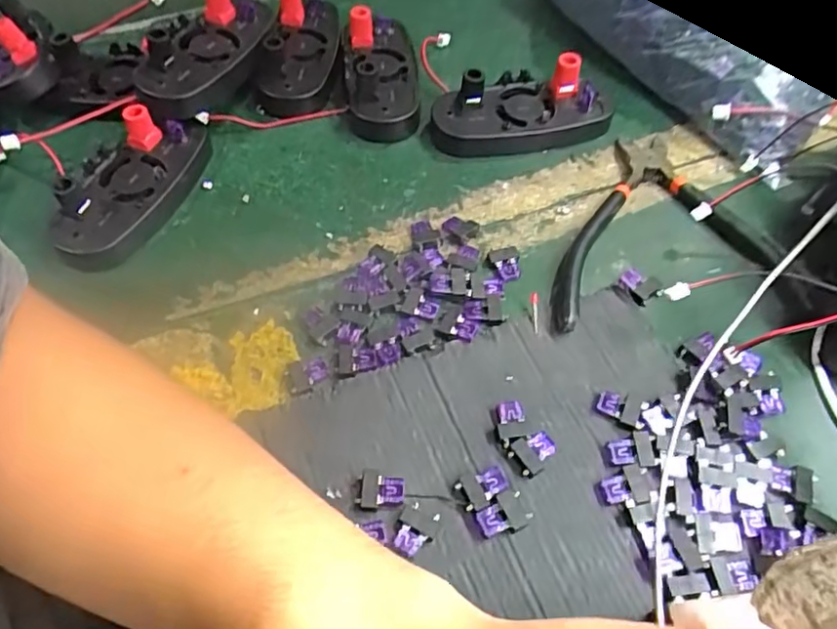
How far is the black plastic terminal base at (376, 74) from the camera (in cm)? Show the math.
Edges: (366, 5), (373, 142)
Actual size ≈ 9.0 cm
Apparent size = √((373 − 366)² + (142 − 5)²) = 137 px
Focal length ≈ 620 px
Distance from the camera = focal length × actual size / apparent size = 620 × 9.0 / 137 = 40.7 cm
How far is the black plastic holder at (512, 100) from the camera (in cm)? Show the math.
Edges: (429, 135), (608, 102)
Actual size ≈ 11.3 cm
Apparent size = √((608 − 429)² + (135 − 102)²) = 182 px
Distance from the camera = focal length × actual size / apparent size = 620 × 11.3 / 182 = 38.5 cm
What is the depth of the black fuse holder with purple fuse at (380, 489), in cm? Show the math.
Edges: (358, 490), (404, 490)
Actual size ≈ 2.0 cm
Apparent size = 404 − 358 = 46 px
Distance from the camera = focal length × actual size / apparent size = 620 × 2.0 / 46 = 27.0 cm
